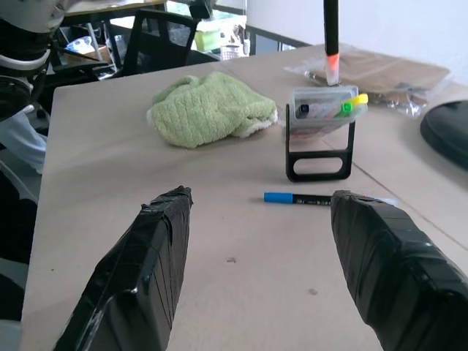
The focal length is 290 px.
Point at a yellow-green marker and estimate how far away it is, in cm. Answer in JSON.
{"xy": [351, 104], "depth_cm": 27.5}
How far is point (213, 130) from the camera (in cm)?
38.2
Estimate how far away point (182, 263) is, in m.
0.089
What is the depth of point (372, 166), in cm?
34.3
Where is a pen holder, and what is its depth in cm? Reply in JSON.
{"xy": [319, 113], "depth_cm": 28.9}
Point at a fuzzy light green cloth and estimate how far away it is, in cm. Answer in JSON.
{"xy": [208, 107], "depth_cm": 39.9}
